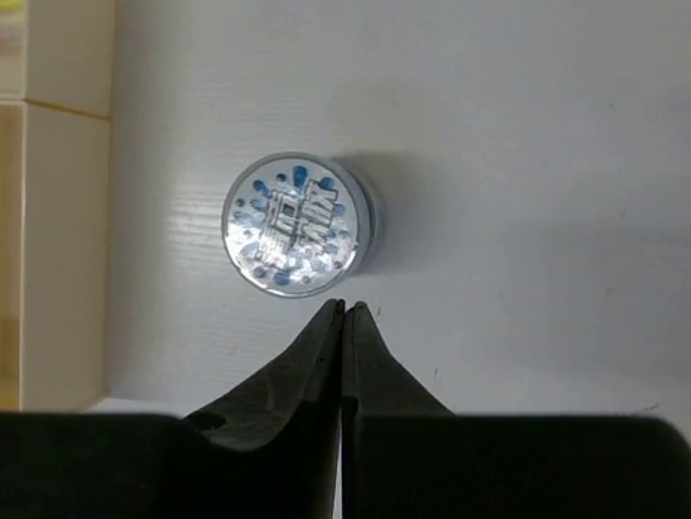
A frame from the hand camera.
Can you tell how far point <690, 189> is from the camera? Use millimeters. About 286mm.
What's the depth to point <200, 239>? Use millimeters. Approximately 337mm.
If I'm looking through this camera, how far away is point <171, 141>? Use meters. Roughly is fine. About 0.33m.
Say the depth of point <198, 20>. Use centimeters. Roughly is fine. Roughly 32cm from the viewpoint.
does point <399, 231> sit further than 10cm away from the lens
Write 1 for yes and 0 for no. 1
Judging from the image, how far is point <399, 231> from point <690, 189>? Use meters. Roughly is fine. ~0.15m
